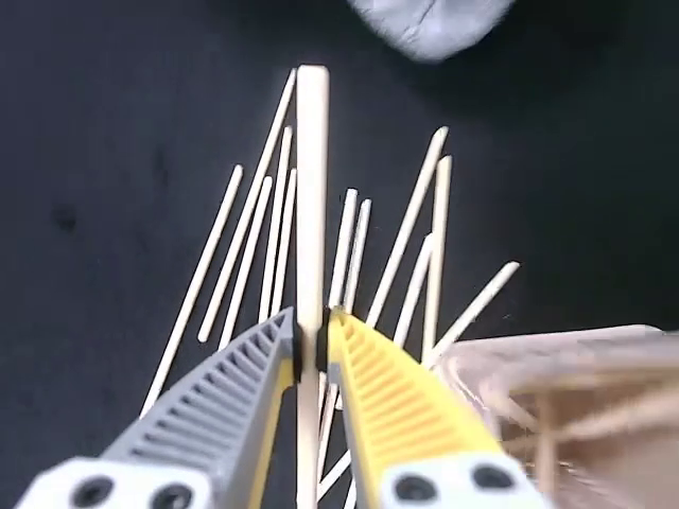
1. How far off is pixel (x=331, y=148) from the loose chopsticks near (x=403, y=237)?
3.2 inches
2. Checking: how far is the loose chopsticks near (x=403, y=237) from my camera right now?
12.9 inches
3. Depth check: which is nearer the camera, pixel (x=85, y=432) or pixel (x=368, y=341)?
pixel (x=368, y=341)
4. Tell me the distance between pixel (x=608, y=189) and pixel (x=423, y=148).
5.0 inches
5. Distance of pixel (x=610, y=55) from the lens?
13.4 inches
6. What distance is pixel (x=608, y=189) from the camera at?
12.9 inches
